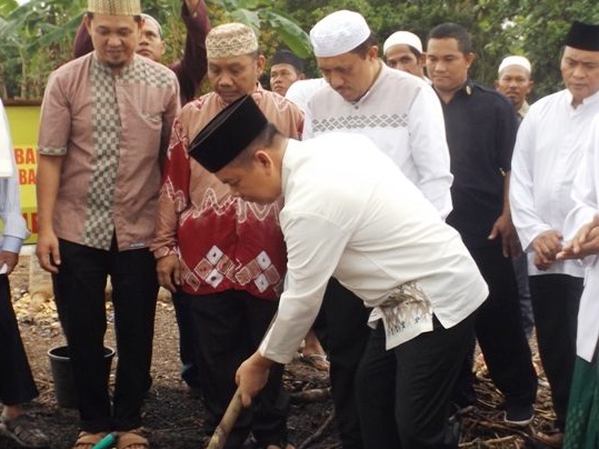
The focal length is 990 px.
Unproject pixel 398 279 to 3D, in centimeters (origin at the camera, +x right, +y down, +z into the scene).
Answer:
(34, 19, 336)

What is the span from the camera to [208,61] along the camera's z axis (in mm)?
4515

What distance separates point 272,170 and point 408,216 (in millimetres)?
496

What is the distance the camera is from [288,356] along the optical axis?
3324 mm

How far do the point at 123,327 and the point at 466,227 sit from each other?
6.30 ft

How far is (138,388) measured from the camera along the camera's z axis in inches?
191

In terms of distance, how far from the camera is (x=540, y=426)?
5291 millimetres

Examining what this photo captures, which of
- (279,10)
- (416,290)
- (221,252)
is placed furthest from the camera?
(279,10)

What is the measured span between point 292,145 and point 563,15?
1268cm

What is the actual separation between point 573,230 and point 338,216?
0.99m

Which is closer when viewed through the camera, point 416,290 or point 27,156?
point 416,290

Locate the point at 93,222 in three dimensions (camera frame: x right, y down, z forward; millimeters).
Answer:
(-961, -6, 4638)

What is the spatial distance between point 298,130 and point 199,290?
2.88 feet

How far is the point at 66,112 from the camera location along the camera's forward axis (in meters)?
4.66

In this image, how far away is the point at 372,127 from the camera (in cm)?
460

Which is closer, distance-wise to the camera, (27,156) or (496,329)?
(496,329)

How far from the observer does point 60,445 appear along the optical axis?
4.89 m

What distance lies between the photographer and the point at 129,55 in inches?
186

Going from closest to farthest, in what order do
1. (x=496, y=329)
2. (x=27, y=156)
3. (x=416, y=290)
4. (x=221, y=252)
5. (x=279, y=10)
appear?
(x=416, y=290) < (x=221, y=252) < (x=496, y=329) < (x=27, y=156) < (x=279, y=10)

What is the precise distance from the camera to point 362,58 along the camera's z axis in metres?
4.45

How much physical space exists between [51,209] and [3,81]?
11323mm

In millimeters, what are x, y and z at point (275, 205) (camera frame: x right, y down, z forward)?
(-109, -85, 4417)

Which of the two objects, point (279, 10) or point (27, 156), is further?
point (279, 10)
